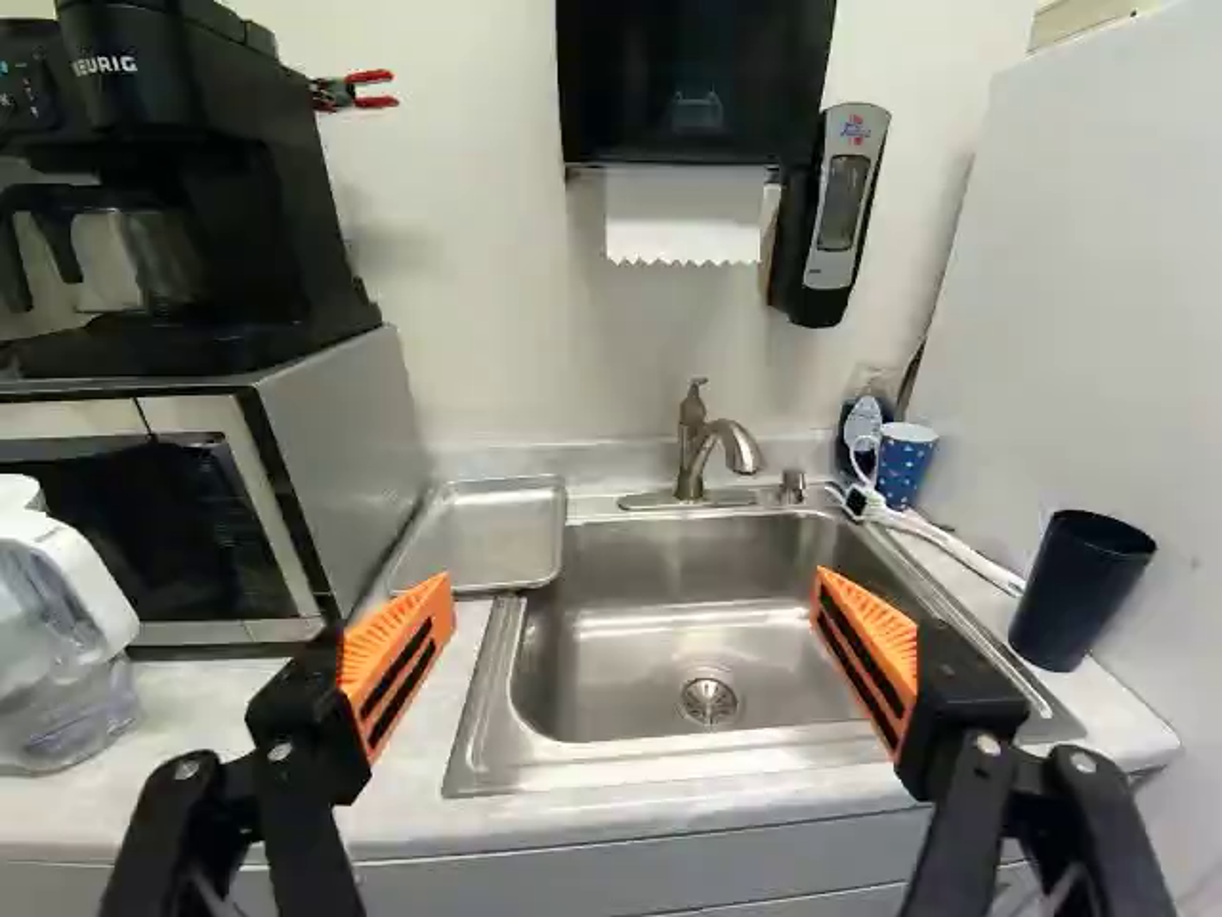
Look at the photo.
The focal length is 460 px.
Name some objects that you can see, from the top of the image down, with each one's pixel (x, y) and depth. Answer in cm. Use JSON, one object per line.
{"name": "black paper towel dispenser", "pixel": [642, 81], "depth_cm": 48.0}
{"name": "red clamp", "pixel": [329, 94], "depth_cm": 54.5}
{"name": "black coffee maker", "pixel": [174, 134], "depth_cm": 37.5}
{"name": "soap dispenser", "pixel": [692, 421], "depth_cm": 77.3}
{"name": "metal faucet", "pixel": [697, 436], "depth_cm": 75.0}
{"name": "blue polka dot cup", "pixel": [905, 451], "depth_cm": 75.9}
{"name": "silver microwave", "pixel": [256, 507], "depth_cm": 44.3}
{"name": "metal tray", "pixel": [491, 535], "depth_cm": 76.0}
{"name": "black cup", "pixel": [1087, 564], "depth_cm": 44.8}
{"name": "stainless steel sink", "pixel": [676, 644], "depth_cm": 81.5}

